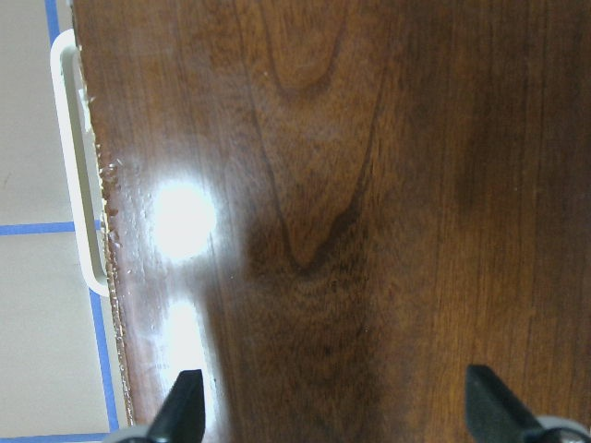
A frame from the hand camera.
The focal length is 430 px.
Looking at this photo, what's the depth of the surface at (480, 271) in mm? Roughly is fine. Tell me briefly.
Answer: Close to 227 mm.
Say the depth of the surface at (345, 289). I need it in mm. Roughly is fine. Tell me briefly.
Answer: 227 mm.
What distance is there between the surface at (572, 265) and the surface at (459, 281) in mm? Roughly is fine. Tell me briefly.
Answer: They're about 61 mm apart.
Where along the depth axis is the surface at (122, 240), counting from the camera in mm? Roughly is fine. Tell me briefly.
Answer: That's 219 mm.
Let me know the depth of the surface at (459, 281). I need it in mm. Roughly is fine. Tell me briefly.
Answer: That's 228 mm.
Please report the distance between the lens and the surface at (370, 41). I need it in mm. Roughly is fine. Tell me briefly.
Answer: About 206 mm.
